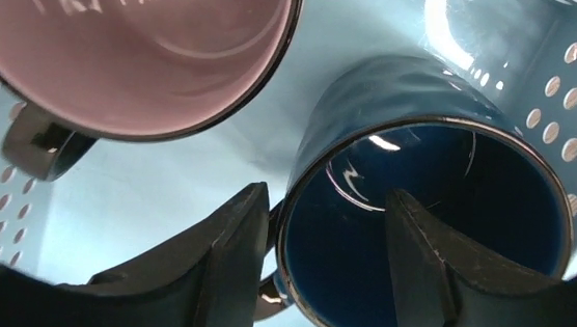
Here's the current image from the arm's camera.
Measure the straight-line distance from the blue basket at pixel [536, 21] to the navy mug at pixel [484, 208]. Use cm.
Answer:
8.3 cm
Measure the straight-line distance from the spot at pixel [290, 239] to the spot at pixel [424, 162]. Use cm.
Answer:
8.7 cm
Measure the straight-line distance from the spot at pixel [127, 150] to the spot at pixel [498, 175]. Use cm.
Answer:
17.1 cm
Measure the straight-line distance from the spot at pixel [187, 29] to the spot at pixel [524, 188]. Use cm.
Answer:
14.3 cm
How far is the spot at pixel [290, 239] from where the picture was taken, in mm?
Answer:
140 mm
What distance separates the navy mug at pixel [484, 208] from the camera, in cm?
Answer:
17.4 cm
